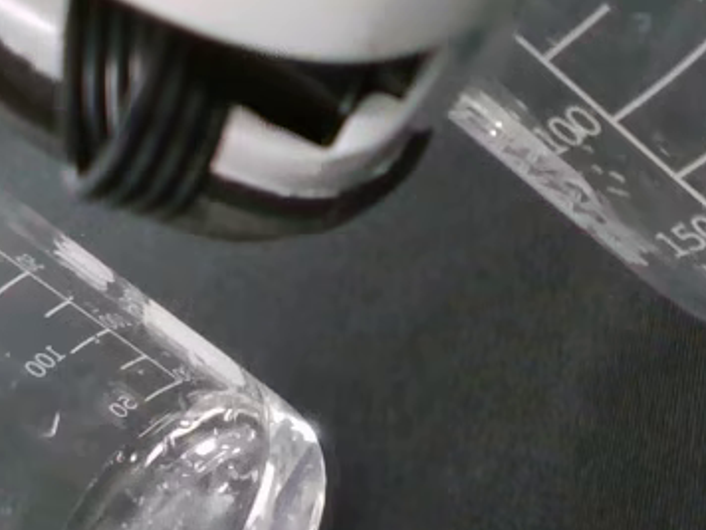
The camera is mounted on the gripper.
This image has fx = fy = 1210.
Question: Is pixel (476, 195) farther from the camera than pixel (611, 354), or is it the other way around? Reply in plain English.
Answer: Probably pixel (476, 195).

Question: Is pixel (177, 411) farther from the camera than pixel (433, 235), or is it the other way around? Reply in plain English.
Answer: Probably pixel (433, 235).

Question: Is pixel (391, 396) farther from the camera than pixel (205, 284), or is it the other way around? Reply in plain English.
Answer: Probably pixel (205, 284).

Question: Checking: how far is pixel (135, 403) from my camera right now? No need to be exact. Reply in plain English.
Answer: I'd say 20 centimeters.

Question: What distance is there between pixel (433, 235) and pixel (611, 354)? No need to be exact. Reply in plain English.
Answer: Estimated: 7 centimeters.

